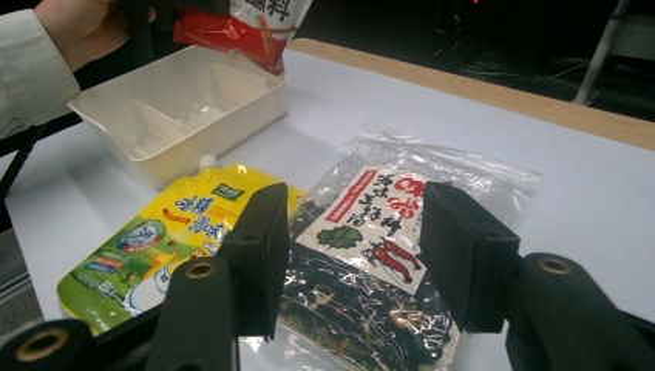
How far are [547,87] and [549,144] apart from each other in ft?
5.270

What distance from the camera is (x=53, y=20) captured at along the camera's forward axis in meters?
0.348

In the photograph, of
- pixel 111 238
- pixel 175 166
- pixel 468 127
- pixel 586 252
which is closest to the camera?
pixel 586 252

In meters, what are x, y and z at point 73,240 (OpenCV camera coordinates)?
(-0.262, 0.057, 0.344)

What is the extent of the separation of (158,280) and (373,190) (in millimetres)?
196

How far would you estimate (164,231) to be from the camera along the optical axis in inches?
12.41

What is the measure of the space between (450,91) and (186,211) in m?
0.399

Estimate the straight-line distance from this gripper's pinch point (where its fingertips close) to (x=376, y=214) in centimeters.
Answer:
17.7

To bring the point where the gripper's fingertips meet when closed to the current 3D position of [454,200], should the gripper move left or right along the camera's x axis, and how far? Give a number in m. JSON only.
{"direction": "right", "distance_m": 0.025}

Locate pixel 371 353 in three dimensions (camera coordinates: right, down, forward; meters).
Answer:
(0.027, 0.103, 0.205)

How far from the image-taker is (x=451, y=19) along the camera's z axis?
5.672 feet

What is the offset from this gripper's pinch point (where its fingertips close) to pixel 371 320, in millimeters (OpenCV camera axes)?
(20, 81, 104)

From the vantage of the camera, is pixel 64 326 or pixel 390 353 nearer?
pixel 64 326

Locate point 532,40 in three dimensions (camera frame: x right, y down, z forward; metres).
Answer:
(0.963, -0.677, 1.564)

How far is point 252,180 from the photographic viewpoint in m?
0.358

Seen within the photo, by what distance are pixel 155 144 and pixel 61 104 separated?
0.109 m

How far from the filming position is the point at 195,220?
319mm

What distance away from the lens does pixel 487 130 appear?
395mm

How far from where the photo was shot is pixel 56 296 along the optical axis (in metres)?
0.296

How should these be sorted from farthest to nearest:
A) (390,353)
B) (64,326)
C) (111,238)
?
1. (111,238)
2. (390,353)
3. (64,326)

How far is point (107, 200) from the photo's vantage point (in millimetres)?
385

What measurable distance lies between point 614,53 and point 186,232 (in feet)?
5.782

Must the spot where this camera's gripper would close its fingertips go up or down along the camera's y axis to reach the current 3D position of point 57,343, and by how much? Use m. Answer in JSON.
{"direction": "down", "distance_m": 0.018}

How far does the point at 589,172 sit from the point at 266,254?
373 millimetres

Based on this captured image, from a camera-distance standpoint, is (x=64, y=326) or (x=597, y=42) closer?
(x=64, y=326)

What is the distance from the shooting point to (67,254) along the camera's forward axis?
330 millimetres

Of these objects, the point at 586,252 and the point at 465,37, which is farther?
the point at 465,37
